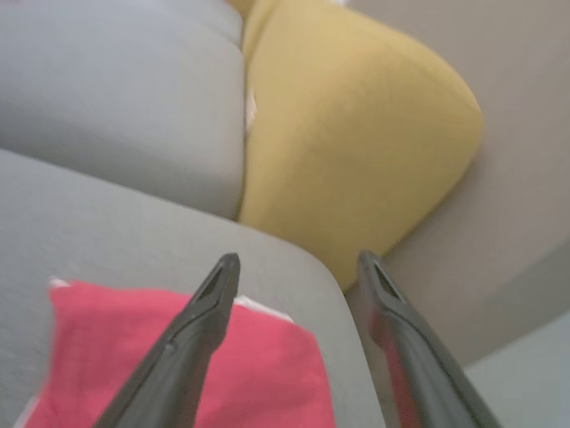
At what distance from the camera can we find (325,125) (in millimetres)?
445

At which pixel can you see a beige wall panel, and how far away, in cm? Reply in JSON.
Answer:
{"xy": [561, 148], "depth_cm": 38.6}

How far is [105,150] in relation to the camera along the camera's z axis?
48.3 centimetres

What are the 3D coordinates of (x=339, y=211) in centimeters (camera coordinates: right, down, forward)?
(9.5, -0.4, 50.9)

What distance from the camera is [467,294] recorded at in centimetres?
45.4

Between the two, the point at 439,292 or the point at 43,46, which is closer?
the point at 439,292

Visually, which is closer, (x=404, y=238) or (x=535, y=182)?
(x=535, y=182)

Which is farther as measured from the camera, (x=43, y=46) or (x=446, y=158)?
(x=43, y=46)

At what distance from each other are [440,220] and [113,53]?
818mm

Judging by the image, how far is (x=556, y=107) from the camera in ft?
1.331

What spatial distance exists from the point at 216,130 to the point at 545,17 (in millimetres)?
646

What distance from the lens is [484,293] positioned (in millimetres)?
431

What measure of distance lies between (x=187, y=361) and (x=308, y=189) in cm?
43.0

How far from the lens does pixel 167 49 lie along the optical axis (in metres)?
0.876

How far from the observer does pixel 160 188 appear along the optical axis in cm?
51.2

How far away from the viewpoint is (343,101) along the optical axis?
431 millimetres

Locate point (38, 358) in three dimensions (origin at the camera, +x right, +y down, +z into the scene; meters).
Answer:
(-0.172, 0.100, 0.195)

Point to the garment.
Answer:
(246,368)

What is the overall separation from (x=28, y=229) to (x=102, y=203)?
83mm
